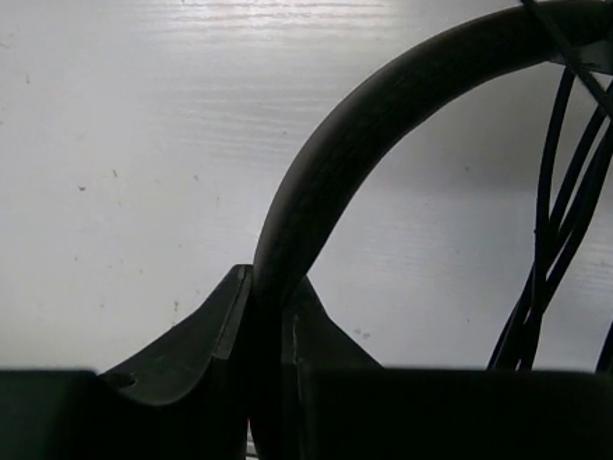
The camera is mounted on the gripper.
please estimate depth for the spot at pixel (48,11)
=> 29.2 centimetres
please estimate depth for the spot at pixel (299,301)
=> 11.3 centimetres
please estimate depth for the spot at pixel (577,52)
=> 11.9 centimetres
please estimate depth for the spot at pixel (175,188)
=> 31.6 centimetres
